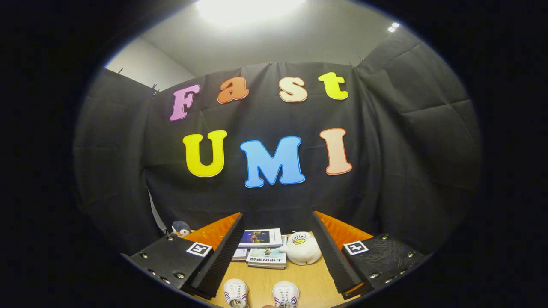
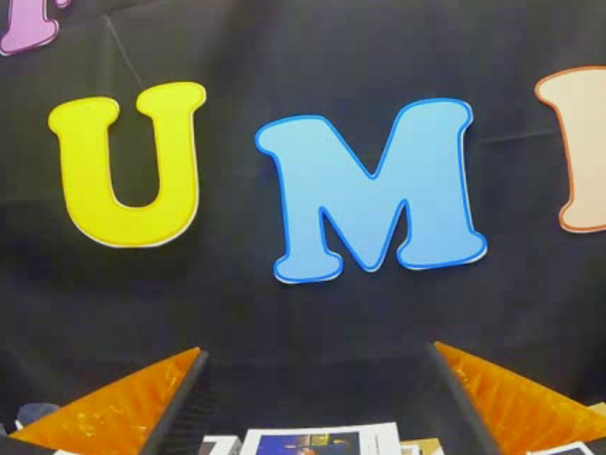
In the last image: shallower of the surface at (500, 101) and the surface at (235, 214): the surface at (500, 101)
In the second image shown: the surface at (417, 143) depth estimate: 69 cm
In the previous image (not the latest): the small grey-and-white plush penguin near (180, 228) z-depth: 50 cm
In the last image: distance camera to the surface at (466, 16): 62 cm
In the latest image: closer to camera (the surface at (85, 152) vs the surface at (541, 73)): the surface at (541, 73)
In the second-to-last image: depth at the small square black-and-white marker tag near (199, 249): 6 cm
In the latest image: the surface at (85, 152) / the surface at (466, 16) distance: 75 cm
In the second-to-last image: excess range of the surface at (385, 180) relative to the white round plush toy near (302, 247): 14 cm
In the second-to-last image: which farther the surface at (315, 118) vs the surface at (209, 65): the surface at (209, 65)
